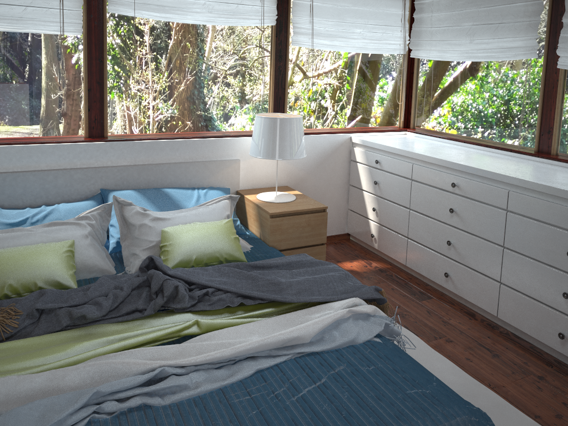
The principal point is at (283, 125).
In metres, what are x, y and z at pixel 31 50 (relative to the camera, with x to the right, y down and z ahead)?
(-1.58, -0.47, 3.04)

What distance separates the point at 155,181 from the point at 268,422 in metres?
2.03

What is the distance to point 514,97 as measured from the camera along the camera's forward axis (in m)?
3.46

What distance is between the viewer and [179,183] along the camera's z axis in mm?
3386

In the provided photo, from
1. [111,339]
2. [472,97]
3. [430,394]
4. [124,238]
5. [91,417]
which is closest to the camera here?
[91,417]

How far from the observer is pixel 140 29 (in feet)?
10.9

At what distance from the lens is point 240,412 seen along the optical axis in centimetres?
159

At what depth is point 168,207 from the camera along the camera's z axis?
3.14 m

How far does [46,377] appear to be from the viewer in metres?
1.62

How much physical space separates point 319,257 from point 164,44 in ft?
5.96

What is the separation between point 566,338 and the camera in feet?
7.87

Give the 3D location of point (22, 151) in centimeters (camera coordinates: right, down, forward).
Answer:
(-160, 16, 296)

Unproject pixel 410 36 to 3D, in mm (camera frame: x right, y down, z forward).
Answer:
(1136, -800, 4358)

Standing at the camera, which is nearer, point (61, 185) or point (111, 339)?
point (111, 339)

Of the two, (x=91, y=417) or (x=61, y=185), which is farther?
(x=61, y=185)

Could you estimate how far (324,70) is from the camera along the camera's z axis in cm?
401

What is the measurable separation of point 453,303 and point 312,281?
127cm

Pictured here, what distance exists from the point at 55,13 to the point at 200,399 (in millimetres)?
2430

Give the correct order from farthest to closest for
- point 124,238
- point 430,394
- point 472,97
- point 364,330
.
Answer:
point 472,97 → point 124,238 → point 364,330 → point 430,394

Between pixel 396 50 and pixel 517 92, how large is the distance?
3.77 ft

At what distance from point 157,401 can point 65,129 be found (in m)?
2.08

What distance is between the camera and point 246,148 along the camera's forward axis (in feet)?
11.9

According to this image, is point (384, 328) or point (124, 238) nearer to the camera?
point (384, 328)
